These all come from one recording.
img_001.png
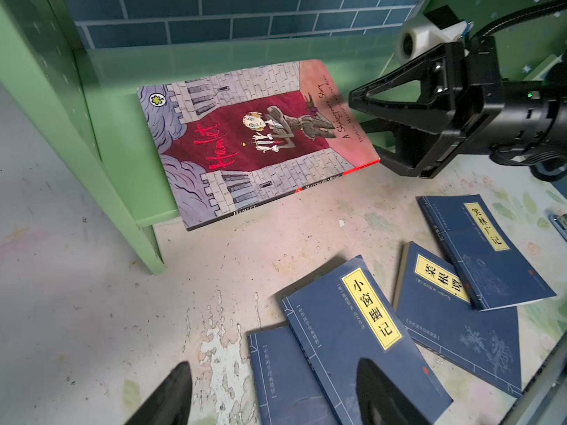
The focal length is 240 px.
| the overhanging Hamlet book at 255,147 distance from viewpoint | 22.7 cm |
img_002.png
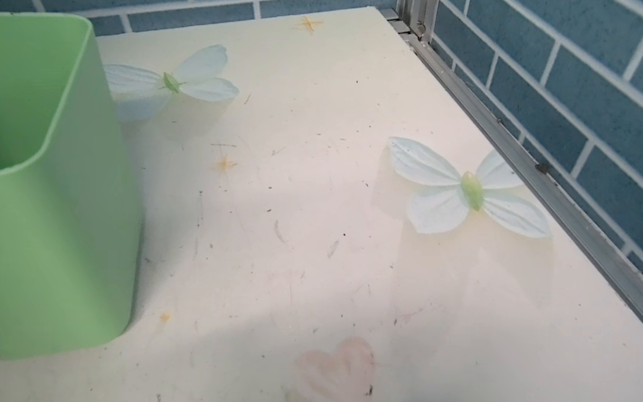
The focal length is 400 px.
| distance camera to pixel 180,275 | 21.8 cm |
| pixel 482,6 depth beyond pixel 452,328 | 17.7 cm |
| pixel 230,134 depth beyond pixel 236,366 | 10.9 cm |
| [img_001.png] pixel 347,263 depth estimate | 32.1 cm |
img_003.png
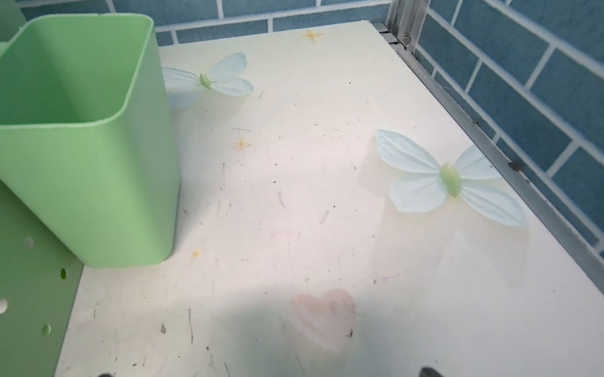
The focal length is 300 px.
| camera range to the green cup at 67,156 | 10.4 cm |
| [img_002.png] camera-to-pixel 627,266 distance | 26.5 cm |
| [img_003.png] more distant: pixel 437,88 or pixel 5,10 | Pixel 437,88 |
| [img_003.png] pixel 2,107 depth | 11.4 cm |
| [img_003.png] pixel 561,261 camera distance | 20.7 cm |
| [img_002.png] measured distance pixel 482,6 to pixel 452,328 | 30.6 cm |
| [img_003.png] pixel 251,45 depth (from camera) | 37.1 cm |
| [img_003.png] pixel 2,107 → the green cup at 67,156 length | 4.4 cm |
